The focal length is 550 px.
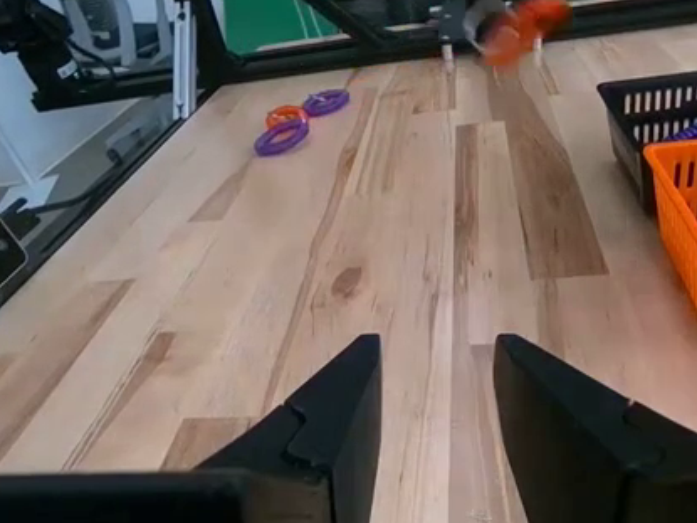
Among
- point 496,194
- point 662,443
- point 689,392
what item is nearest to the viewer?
point 662,443

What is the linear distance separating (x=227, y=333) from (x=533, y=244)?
19.1 cm

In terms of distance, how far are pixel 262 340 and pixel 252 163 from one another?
0.798 feet

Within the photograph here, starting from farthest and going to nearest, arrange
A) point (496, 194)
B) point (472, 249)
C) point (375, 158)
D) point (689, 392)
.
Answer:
point (375, 158)
point (496, 194)
point (472, 249)
point (689, 392)

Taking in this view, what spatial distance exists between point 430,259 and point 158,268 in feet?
0.64

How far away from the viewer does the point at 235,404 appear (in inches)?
10.93

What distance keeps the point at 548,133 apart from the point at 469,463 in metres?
0.32

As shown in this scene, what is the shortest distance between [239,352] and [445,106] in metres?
0.34

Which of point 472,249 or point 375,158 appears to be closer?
point 472,249

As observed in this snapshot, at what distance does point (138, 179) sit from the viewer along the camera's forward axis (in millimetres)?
539

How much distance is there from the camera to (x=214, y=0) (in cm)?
70.2

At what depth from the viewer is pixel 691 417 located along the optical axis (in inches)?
8.42

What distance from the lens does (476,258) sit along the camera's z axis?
0.33 metres

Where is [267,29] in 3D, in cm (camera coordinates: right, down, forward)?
(-17.8, -51.7, 123.3)

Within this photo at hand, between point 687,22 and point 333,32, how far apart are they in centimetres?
46.3

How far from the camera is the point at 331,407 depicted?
7.4 cm

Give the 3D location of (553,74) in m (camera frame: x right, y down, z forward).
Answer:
(0.211, -0.192, 0.546)

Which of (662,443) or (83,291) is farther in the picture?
(83,291)

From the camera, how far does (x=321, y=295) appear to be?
0.33 meters

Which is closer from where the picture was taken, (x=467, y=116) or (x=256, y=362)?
(x=256, y=362)

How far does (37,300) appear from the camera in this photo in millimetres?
398

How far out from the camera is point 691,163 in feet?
0.92

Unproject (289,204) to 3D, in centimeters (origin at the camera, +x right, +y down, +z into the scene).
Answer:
(-4.5, -4.5, 43.4)
